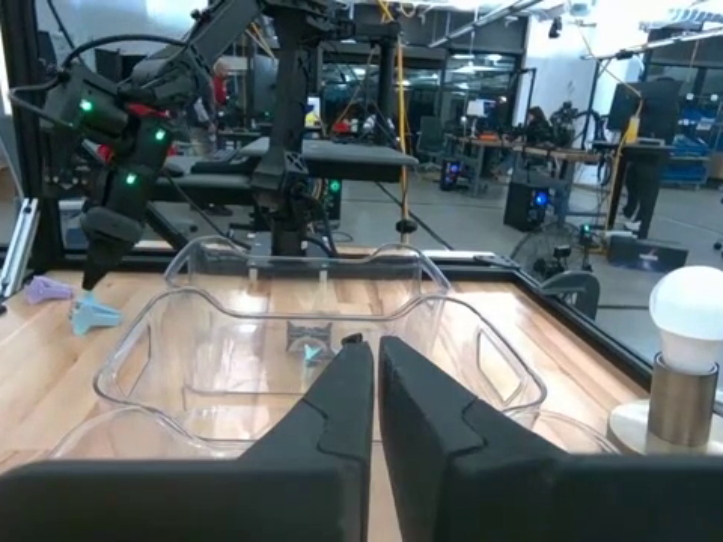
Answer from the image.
What's the camera's distance to point (559,51)?
a: 4.54 metres
b: 7.64 metres
c: 2.69 metres
d: 12.86 metres
a

What's the camera's distance to point (249,375)?
a: 0.47 metres
b: 0.27 metres
c: 0.15 metres
a

What's the camera's distance to point (668,88)?
a: 7.38 metres
b: 3.58 metres
b

What's the camera's distance to point (681,51)?
a: 4.50 metres
b: 18.34 metres
c: 9.08 metres
a

